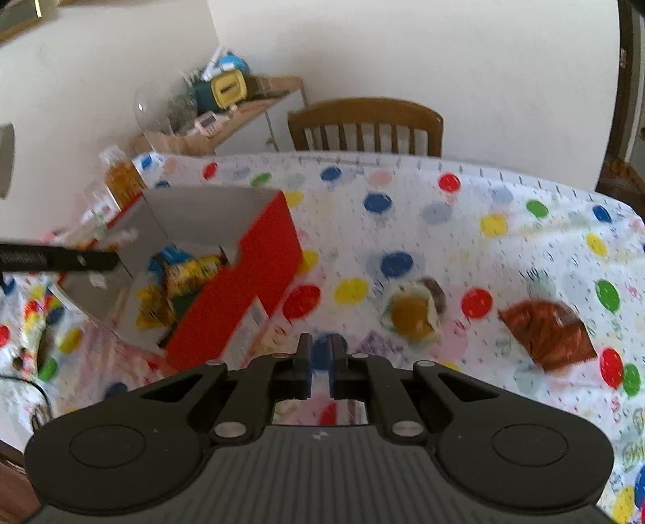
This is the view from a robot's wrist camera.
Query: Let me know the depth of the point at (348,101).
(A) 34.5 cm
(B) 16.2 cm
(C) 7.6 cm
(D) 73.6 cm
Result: (D)
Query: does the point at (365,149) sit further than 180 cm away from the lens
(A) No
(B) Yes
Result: (A)
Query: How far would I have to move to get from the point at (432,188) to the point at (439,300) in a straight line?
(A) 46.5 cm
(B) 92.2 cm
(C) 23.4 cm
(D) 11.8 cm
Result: (C)
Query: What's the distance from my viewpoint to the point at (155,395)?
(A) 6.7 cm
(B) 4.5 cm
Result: (A)
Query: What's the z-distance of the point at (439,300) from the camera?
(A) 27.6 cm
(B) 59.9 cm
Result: (A)
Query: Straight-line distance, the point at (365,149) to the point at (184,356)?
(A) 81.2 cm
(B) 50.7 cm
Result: (A)
